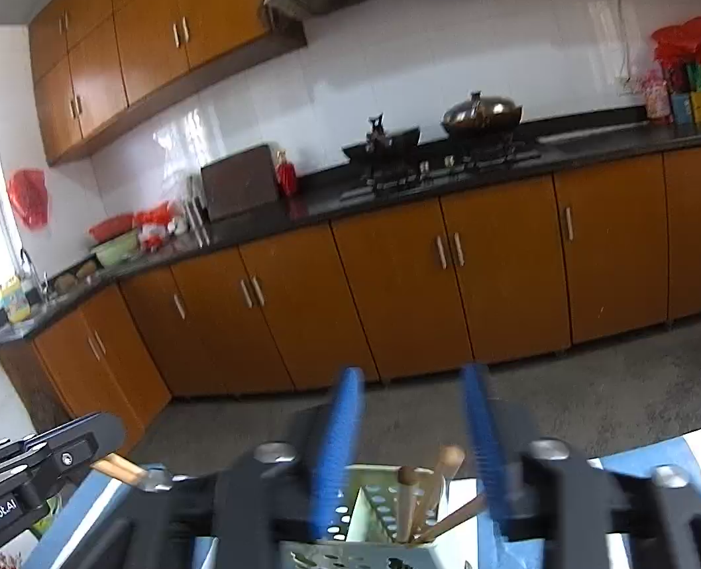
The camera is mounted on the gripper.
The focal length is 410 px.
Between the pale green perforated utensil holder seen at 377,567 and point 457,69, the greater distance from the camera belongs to point 457,69.
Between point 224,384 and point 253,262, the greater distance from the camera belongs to point 224,384.
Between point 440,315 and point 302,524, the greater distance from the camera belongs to point 440,315.
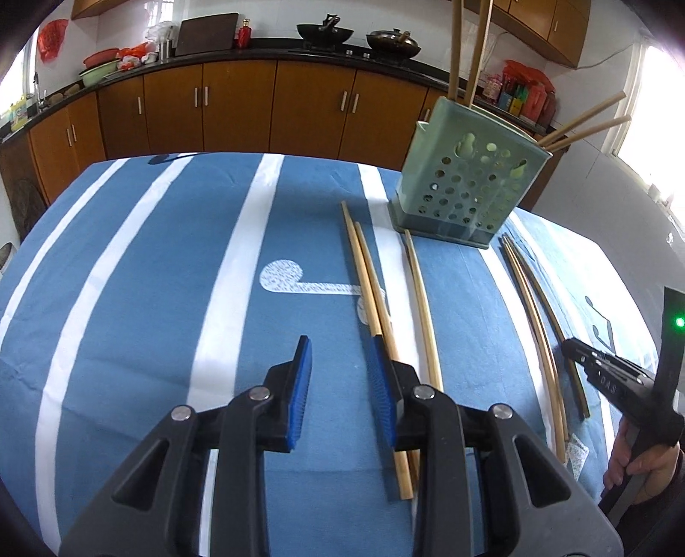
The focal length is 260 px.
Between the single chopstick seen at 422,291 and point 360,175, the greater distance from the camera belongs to point 360,175.
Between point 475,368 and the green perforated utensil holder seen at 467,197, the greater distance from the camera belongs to the green perforated utensil holder seen at 467,197.
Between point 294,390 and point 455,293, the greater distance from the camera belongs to point 455,293.
